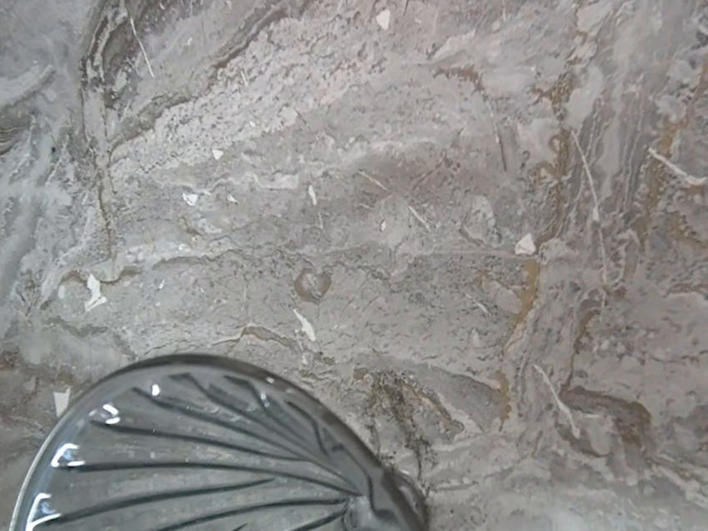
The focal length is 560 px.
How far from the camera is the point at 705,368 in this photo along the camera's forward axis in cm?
13.6

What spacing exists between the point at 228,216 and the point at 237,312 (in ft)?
0.111

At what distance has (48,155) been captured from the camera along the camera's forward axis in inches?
10.68

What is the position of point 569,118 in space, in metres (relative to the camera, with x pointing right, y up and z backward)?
(0.064, 0.040, -0.162)

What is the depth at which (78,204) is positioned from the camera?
259 mm

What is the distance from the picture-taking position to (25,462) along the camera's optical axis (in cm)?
26.3

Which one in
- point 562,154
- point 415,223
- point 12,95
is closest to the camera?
point 562,154

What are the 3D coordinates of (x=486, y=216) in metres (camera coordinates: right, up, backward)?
(0.041, 0.013, -0.171)

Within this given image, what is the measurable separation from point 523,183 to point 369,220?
53mm

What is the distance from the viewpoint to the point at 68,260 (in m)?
0.260

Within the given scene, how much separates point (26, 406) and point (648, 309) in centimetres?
25.8

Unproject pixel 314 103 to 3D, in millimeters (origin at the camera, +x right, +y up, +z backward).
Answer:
(-12, 51, -206)

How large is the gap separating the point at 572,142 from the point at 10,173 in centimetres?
24.7

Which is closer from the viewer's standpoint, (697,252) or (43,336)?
(697,252)

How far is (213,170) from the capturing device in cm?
22.6

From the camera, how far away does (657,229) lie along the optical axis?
146mm

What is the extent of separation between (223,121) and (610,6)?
0.139 metres

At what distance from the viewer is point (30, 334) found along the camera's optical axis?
0.880ft

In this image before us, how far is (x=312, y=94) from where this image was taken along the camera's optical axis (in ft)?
0.679

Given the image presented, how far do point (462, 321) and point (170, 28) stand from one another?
161 mm

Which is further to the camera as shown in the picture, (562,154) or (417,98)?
(417,98)

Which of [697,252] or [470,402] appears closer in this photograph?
[697,252]

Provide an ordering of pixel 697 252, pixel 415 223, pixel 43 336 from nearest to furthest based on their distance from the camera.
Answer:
pixel 697 252 < pixel 415 223 < pixel 43 336
